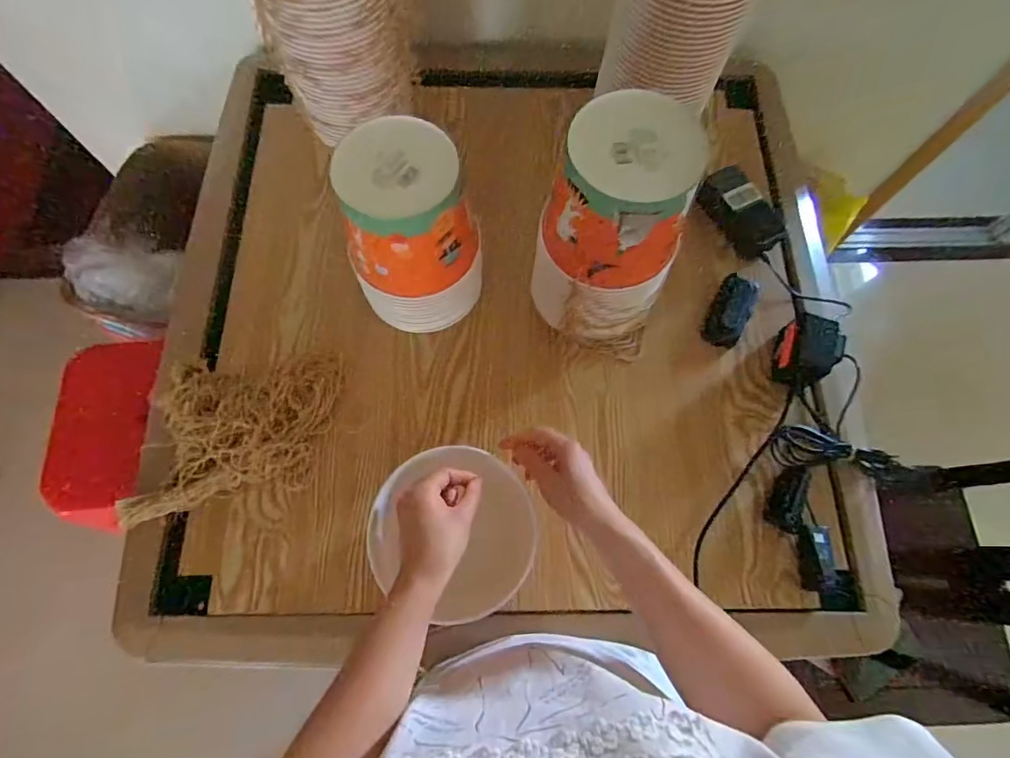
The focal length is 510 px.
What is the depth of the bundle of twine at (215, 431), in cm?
63.3
